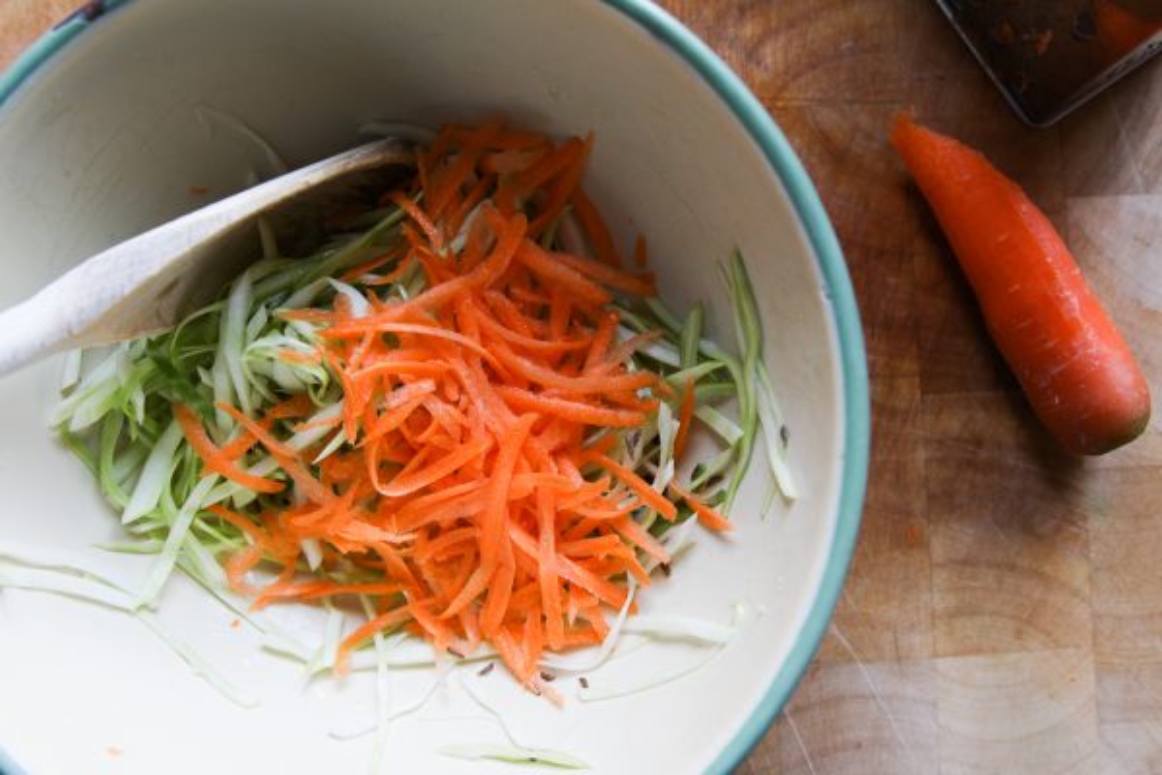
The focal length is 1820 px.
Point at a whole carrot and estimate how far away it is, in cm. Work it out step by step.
Pixel: (1031, 295)
Endpoints: (907, 117), (1124, 442)
Size in pixels = √((1124 − 907)² + (442 − 117)²) = 391 px
Real size ≈ 11.5 cm
Distance from the camera = focal length × real size / size in pixels = 1820 × 11.5 / 391 = 53.5 cm
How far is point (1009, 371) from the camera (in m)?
0.548
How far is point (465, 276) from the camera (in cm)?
50.5
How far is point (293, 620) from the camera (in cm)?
51.3
